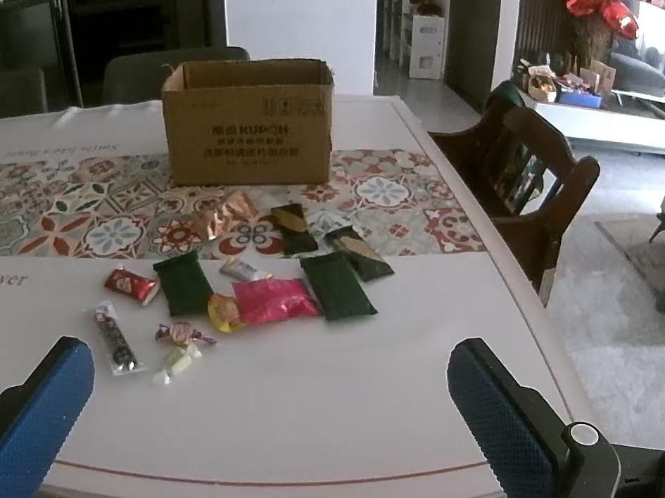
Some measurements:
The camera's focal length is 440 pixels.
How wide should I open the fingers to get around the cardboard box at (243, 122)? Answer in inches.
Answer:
Roughly 8.9 in.
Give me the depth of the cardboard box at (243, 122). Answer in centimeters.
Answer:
Somewhere near 57.0 cm.
